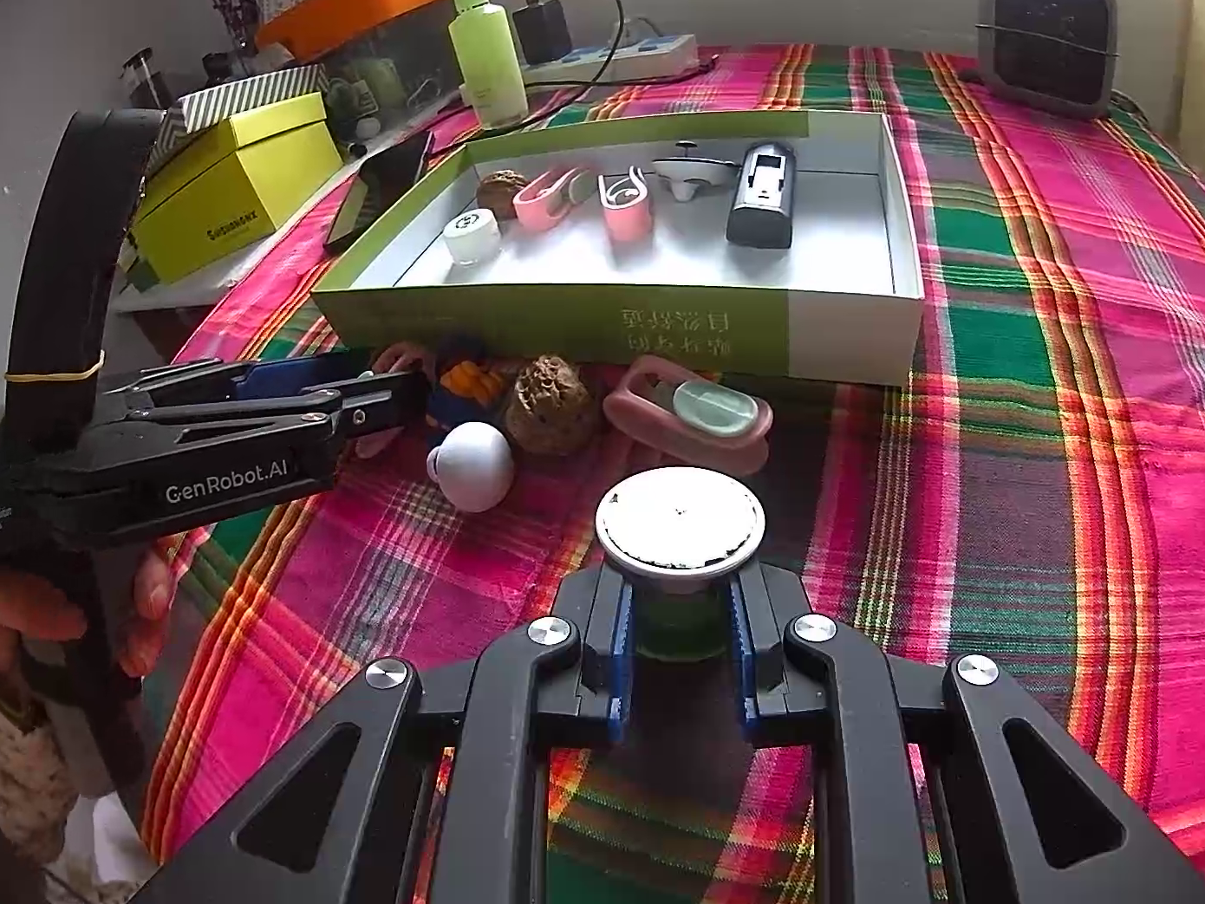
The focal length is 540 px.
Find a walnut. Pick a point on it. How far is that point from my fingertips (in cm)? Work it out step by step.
Where the fingertips would meet: at (677, 541), depth ≈ 12.9 cm
Walnut: at (549, 416), depth ≈ 14.6 cm
Forward = object depth - fingertip depth = 14.6 - 12.9 = 1.7 cm
Right of the fingertips ≈ -3.5 cm
Down from the fingertips ≈ -3.0 cm
Straight-line distance = √(forward² + right² + down²) = √(1.7² + (-3.5)² + (-3.0)²) = 4.9 cm
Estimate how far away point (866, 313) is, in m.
0.14
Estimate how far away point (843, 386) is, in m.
0.16
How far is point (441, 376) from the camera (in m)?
0.17
